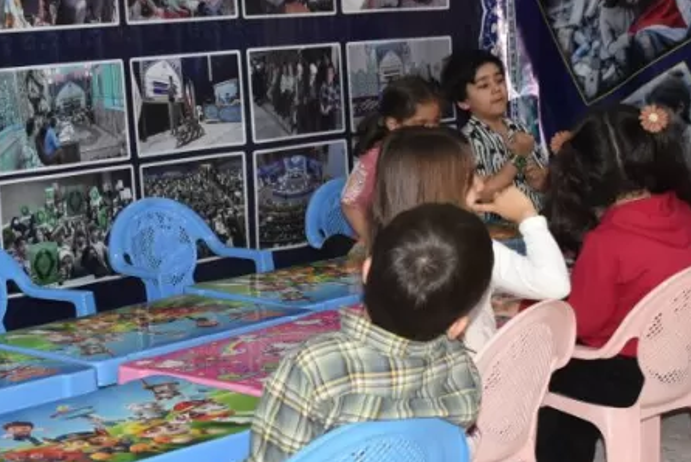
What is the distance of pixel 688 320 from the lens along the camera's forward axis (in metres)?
4.19

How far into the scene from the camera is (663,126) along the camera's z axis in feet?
14.7

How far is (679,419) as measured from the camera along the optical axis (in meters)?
5.53

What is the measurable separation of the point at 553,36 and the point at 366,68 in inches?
45.0

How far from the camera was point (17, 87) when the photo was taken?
5.91 meters

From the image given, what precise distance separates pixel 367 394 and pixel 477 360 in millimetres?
789

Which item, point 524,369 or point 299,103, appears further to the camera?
point 299,103

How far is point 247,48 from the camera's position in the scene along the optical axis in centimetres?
678

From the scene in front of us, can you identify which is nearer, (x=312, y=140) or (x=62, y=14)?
(x=62, y=14)

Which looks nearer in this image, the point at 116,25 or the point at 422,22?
the point at 116,25

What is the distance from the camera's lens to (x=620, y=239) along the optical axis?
14.5 feet

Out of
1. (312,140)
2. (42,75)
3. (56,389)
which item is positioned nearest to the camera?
(56,389)

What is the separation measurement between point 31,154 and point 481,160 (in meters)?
1.80

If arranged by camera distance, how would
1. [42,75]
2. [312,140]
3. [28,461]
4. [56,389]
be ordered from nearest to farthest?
1. [28,461]
2. [56,389]
3. [42,75]
4. [312,140]

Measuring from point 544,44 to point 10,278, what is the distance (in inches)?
149

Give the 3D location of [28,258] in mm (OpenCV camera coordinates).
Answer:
(-1284, 111, 6016)

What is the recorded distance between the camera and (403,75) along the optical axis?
7.52 metres

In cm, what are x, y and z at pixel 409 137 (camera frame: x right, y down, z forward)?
(14, -21, 344)

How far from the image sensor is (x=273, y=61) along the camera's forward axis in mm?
6896

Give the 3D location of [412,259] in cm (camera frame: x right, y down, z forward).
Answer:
(12, 5, 264)

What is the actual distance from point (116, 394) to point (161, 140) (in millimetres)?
3195

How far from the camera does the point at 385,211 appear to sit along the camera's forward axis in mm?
3480

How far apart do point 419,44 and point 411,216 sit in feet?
16.6
